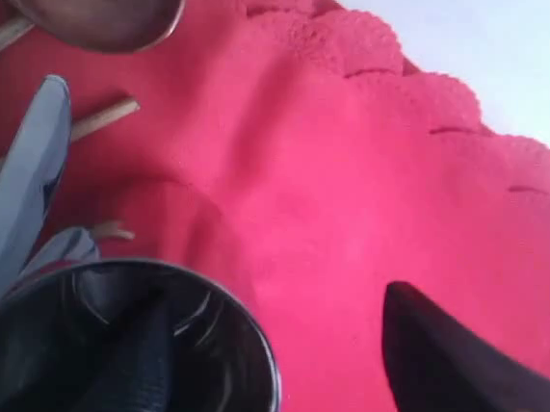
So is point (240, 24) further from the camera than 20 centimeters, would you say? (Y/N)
N.
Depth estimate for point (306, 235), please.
0.183 meters.
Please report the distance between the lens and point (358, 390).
0.208 meters.
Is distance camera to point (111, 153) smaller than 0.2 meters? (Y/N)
Y.
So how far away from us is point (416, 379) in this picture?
0.098 meters.
